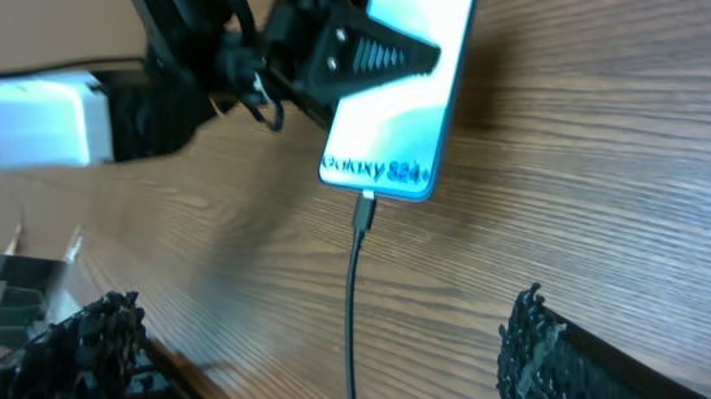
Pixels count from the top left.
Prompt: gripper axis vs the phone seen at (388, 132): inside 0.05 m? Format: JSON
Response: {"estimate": true}

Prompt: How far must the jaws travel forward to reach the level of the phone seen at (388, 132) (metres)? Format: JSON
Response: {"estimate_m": 0.164}

